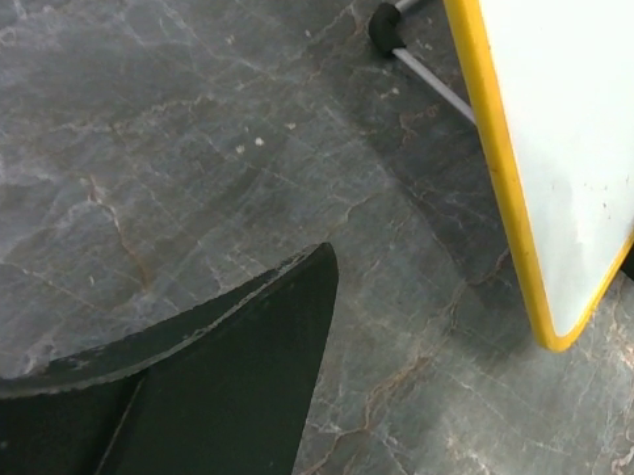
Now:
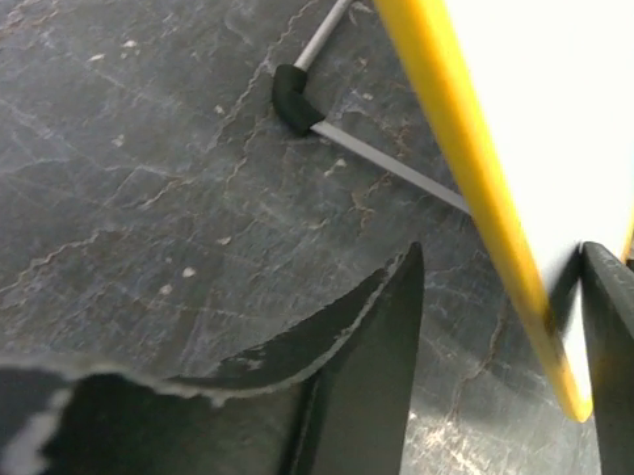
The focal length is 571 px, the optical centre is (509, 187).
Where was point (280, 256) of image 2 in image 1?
[331, 148]
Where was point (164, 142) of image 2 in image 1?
[262, 47]
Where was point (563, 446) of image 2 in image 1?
[549, 367]
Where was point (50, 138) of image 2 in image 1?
[183, 28]
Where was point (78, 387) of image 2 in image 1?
on the gripper
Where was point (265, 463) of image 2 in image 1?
on the gripper
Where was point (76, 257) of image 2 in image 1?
[182, 111]
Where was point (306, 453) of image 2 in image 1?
on the gripper
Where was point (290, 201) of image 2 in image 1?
[349, 110]
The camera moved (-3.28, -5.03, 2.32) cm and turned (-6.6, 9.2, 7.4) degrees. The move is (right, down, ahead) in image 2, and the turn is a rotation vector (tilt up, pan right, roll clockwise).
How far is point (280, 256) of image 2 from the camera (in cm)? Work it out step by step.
Match in image 1: (331, 148)
Lens distortion: small
With the camera's turn undone = (331, 148) rotated by (6.6, -9.2, -7.4) degrees = (213, 108)
Disparity in y = 108 - 256 = -148 px
Pixels from centre = 108 - 187 = -79 px
Depth = (focal length * move down - pixels from centre * move ahead) / disparity = (571 * (-5.03) - (-79) * 2.32) / (-148) = (-2872.13 - (-183.28)) / (-148) = -2688.85 / (-148) = 18.2 cm
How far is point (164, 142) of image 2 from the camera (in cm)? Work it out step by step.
Match in image 1: (262, 47)
Lens distortion: small
With the camera's turn undone = (262, 47) rotated by (6.6, -9.2, -7.4) degrees = (109, 2)
Disparity in y = 2 - 142 = -140 px
Pixels from centre = 2 - 187 = -185 px
Depth = (focal length * move down - pixels from centre * move ahead) / disparity = (571 * (-5.03) - (-185) * 2.32) / (-140) = (-2872.13 - (-429.2)) / (-140) = -2442.93 / (-140) = 17.4 cm
